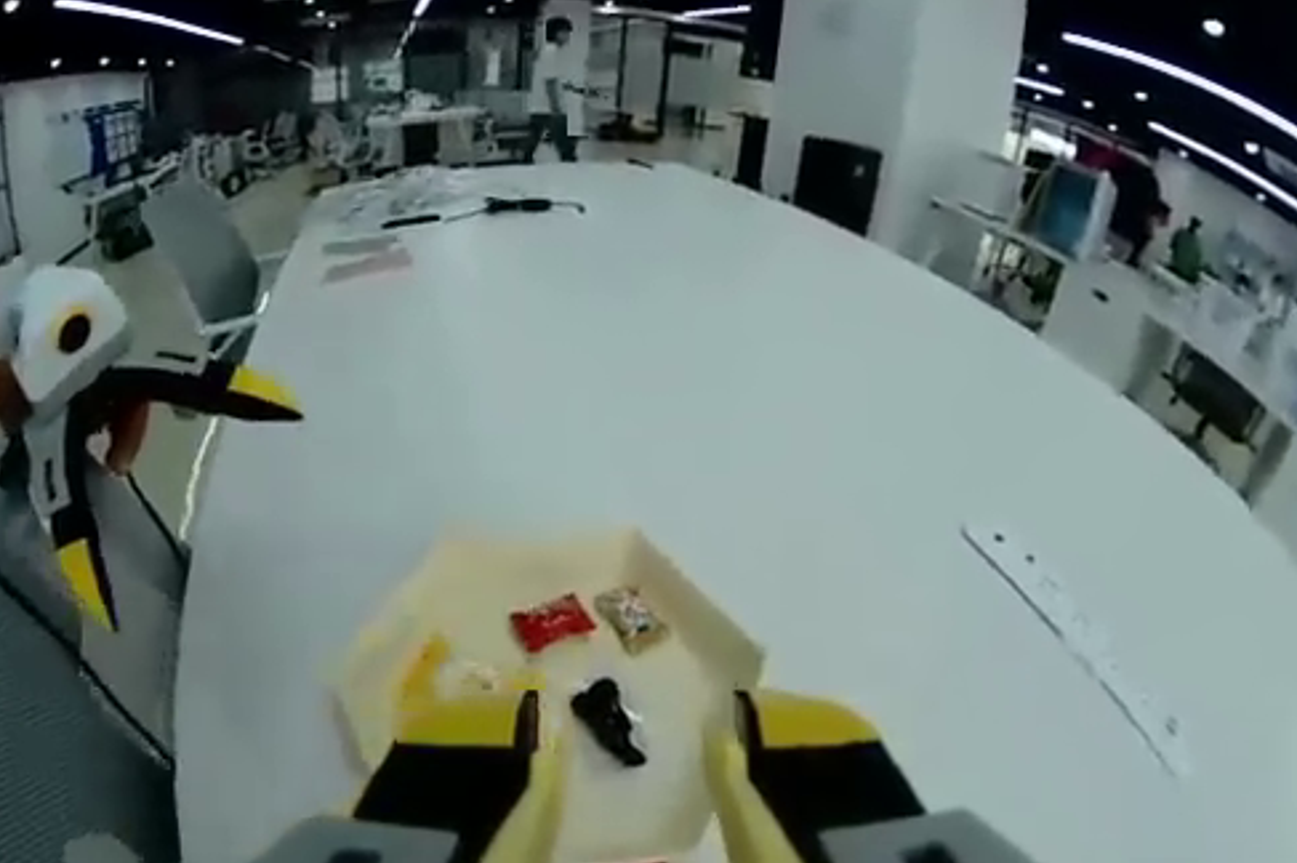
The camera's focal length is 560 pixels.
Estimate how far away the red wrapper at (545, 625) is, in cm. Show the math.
Real size ≈ 3.9 cm
Opposite edges: (518, 636), (583, 611)
Apparent size = √((583 - 518)² + (636 - 611)²) = 70 px
Distance = focal length · real size / apparent size = 560 · 3.9 / 70 = 31.2 cm
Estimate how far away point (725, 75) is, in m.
5.555
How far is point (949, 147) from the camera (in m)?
2.348
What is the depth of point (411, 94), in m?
4.876
